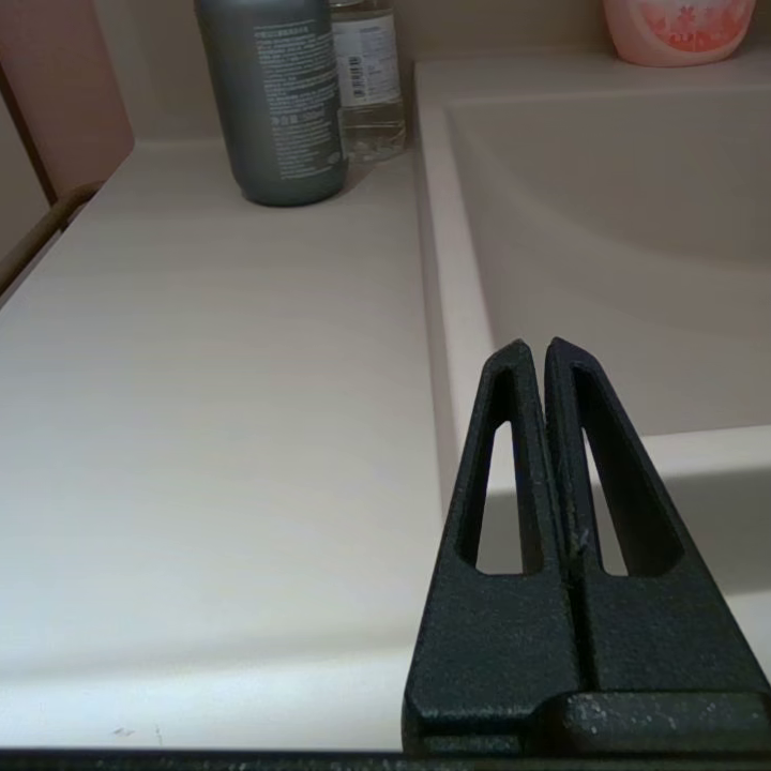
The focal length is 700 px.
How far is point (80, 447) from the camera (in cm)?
27.4
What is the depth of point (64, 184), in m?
0.57
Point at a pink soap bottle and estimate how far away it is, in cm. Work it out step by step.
Location: (673, 33)
Endpoints: (611, 33), (745, 33)
Span in the image = 745 - 611 = 134 px
True span ≈ 9.4 cm
Distance from the camera = focal length · true span / span in the image = 700 · 9.4 / 134 = 49.1 cm
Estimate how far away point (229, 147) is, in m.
0.41
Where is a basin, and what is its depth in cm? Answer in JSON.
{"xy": [677, 215], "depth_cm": 47.1}
